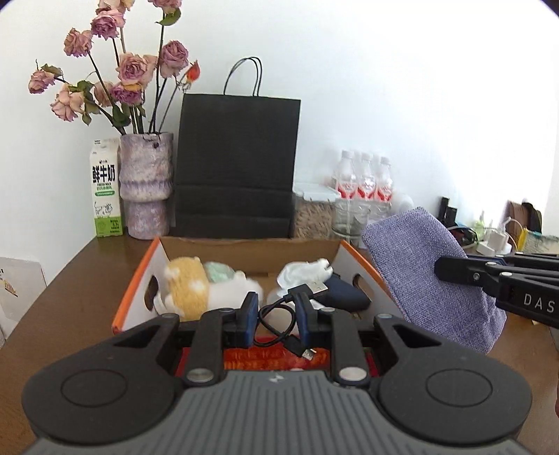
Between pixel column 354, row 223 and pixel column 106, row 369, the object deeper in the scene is pixel column 354, row 223.
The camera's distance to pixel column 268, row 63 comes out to 56cm.
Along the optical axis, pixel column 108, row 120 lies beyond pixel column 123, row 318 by 31cm.
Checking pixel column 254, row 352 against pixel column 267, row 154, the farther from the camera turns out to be pixel column 267, row 154.
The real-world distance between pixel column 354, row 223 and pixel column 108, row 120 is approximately 69cm.
